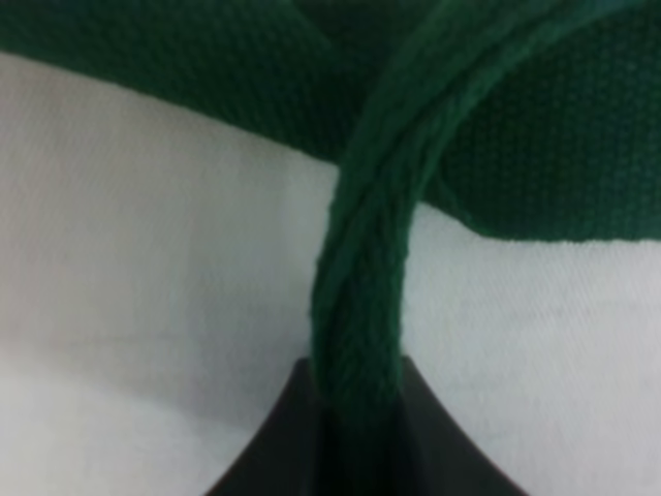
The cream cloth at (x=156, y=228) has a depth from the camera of 0.124 m.
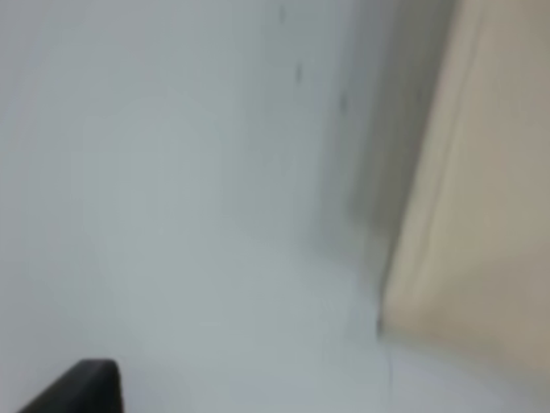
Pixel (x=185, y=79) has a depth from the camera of 0.364 m.
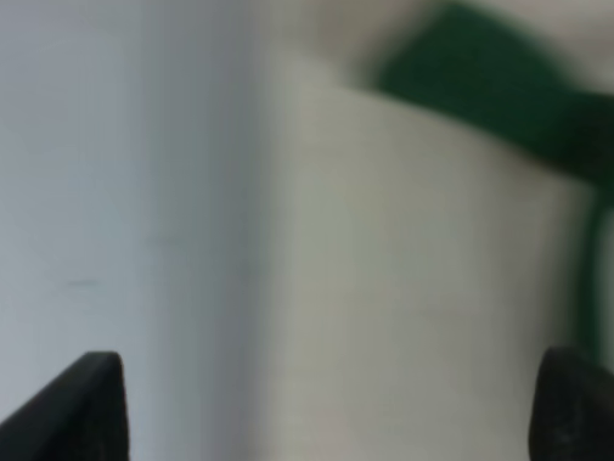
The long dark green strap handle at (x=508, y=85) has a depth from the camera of 0.241 m.
